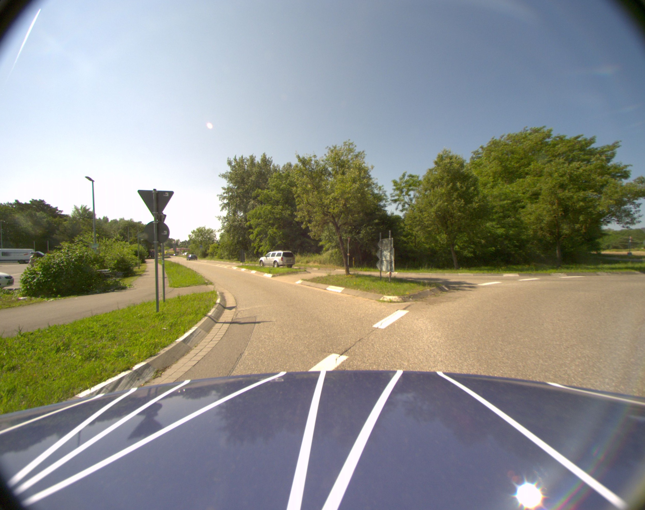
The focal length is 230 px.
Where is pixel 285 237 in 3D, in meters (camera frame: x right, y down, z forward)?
(-5.66, -2.96, 33.14)

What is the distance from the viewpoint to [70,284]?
424 inches

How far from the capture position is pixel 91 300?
32.1 feet

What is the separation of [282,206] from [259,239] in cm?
648

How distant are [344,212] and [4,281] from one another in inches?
711

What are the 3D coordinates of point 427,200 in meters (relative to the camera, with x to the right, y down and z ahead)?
(7.06, -3.83, 15.34)

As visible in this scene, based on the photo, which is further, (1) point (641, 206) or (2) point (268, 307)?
(1) point (641, 206)

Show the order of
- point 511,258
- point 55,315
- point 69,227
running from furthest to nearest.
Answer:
point 69,227 → point 511,258 → point 55,315

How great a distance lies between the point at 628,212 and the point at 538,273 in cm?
650

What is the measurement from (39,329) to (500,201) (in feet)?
88.4

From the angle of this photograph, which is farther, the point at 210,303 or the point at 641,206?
the point at 641,206

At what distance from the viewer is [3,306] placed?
8803mm

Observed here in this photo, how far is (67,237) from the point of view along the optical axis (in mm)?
63624

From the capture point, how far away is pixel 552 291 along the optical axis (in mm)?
8732

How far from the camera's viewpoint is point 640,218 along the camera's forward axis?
12811 mm

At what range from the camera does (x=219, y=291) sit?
35.9 feet

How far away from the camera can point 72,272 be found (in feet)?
35.3

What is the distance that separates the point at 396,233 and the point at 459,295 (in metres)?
14.2

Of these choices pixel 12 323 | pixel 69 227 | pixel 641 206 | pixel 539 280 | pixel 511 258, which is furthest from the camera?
pixel 69 227

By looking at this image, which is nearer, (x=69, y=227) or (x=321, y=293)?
(x=321, y=293)

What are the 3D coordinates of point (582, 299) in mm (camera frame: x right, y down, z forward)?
(8283, 1334, 7249)

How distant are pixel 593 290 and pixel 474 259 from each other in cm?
1273

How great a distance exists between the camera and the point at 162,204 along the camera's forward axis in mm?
5632
